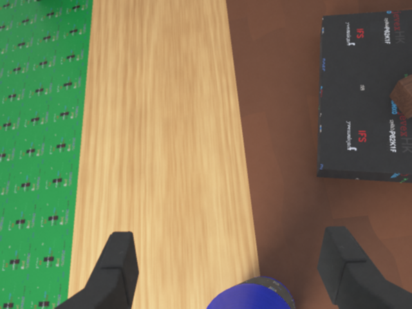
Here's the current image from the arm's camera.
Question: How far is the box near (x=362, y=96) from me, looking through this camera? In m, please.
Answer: It's roughly 0.304 metres from the lens.

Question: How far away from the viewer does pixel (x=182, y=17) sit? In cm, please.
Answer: It's roughly 43.6 centimetres from the lens.

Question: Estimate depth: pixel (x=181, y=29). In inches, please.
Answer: Estimated at 16.9 inches.

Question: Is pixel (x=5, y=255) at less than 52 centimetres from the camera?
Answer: no

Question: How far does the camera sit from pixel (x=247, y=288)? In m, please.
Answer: Somewhere near 0.181 metres.

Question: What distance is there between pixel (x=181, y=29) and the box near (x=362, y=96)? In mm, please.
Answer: approx 254 millimetres

